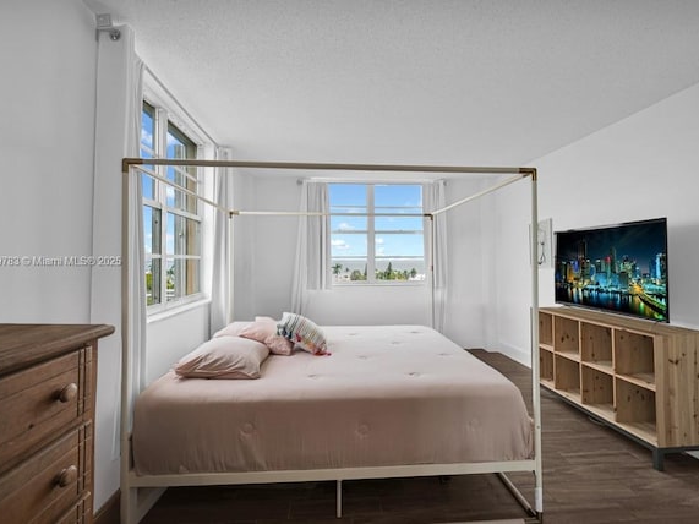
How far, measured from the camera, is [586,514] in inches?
79.5

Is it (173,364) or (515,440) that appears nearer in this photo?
(515,440)

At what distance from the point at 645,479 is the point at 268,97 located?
138 inches

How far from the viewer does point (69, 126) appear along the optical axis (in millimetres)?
1780

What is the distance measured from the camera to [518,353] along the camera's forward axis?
16.2ft

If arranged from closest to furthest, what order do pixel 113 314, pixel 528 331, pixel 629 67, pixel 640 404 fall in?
pixel 113 314 → pixel 629 67 → pixel 640 404 → pixel 528 331

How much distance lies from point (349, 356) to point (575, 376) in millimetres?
2265

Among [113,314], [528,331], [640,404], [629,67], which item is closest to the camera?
[113,314]

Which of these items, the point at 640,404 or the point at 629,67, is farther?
the point at 640,404

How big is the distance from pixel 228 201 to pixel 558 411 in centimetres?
366

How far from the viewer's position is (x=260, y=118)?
3.20 meters

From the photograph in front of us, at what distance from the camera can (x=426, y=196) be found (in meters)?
5.48

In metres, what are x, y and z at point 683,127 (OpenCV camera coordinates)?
(2.36, -0.94, 2.69)

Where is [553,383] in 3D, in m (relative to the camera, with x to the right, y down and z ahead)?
(1.91, 1.14, 3.58)

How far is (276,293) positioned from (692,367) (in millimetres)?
4279

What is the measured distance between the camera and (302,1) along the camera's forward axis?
181cm

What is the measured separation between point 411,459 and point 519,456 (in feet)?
1.87

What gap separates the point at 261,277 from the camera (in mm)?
5284

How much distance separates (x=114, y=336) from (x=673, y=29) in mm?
3240

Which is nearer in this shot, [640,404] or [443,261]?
[640,404]

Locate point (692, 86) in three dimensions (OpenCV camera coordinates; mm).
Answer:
(2352, -1204, 2618)

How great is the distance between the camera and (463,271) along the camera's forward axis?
5.57m

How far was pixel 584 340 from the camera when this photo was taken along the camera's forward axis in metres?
3.20
